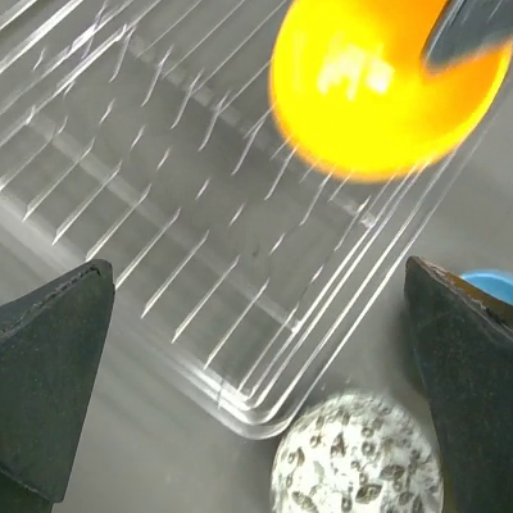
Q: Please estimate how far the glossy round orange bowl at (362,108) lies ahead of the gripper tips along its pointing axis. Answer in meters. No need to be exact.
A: Around 0.13 m to go.
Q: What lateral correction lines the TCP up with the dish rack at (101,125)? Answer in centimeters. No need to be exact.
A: Roughly 14 cm to the left.
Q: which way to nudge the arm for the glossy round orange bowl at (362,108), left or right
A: Should be right.
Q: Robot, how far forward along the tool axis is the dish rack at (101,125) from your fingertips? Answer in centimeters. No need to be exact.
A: The dish rack at (101,125) is 25 cm ahead.
